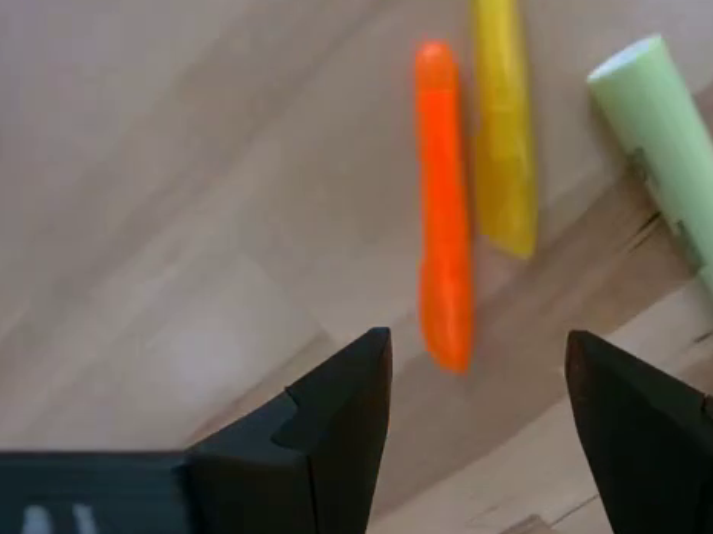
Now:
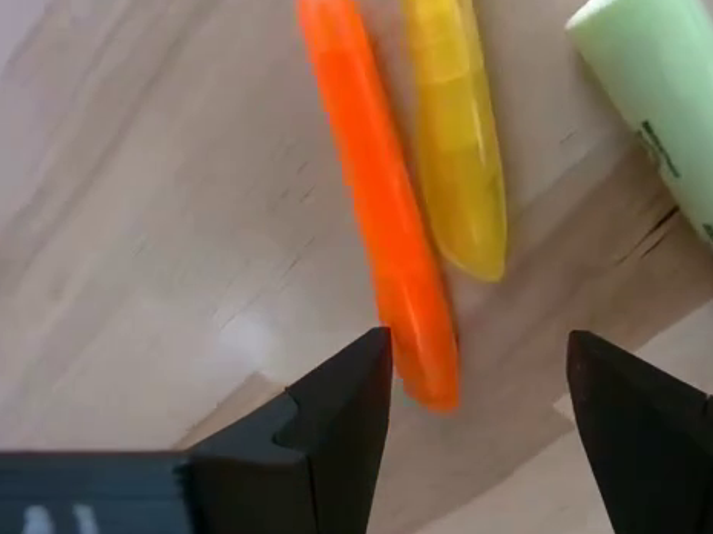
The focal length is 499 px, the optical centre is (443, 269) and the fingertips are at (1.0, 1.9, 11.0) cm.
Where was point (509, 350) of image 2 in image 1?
[526, 322]
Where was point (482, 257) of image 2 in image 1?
[516, 242]
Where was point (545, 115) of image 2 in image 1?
[567, 139]
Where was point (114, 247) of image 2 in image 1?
[224, 228]
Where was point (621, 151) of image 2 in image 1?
[620, 167]
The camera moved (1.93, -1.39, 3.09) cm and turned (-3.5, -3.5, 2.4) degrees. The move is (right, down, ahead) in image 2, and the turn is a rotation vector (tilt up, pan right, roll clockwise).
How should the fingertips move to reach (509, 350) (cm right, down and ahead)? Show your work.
Match in image 1: (526, 322)
Lens distortion: small
With the camera's turn undone = (526, 322) rotated by (3.5, 3.5, -2.4) degrees = (559, 288)
Disparity in y = 288 - 350 = -62 px
Pixels from centre = 288 - 269 = 19 px
Depth = (focal length * move down - pixels from centre * move ahead) / disparity = (499 * (-1.39) - 19 * 3.09) / (-62) = (-693.61 - 58.71) / (-62) = -752.32 / (-62) = 12.1 cm
Right of the camera = (x - centre x) * depth / focal length = (509 - 443) * 12.1 / 499 = 1.6 cm
Down from the camera = (y - centre y) * depth / focal length = (350 - 269) * 12.1 / 499 = 2.0 cm
From the fingertips = (right, down, depth) - fingertips = (1.6, 2.0, 12.1) - (1.0, 1.9, 11.0) = (0.6, 0.1, 1.1) cm
Is that point where the fingertips would close? maybe
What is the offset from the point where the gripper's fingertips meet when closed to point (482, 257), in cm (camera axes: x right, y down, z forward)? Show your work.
Match in image 1: (516, 242)
Lens distortion: small
With the camera's turn undone = (516, 242) rotated by (3.5, 3.5, -2.4) degrees = (546, 207)
Disparity in x = 546 - 482 = 64 px
Pixels from centre = 546 - 443 = 103 px
Depth = (focal length * move right - pixels from centre * move ahead) / disparity = (499 * 1.93 - 103 * 3.09) / 64 = (963.07 - 318.27) / 64 = 644.8 / 64 = 10.1 cm
Right of the camera = (x - centre x) * depth / focal length = (482 - 443) * 10.1 / 499 = 0.8 cm
Down from the camera = (y - centre y) * depth / focal length = (257 - 269) * 10.1 / 499 = -0.2 cm
From the fingertips = (right, down, depth) - fingertips = (0.8, -0.2, 10.1) - (1.0, 1.9, 11.0) = (-0.2, -2.1, -0.9) cm
Is that point where the fingertips would close? no
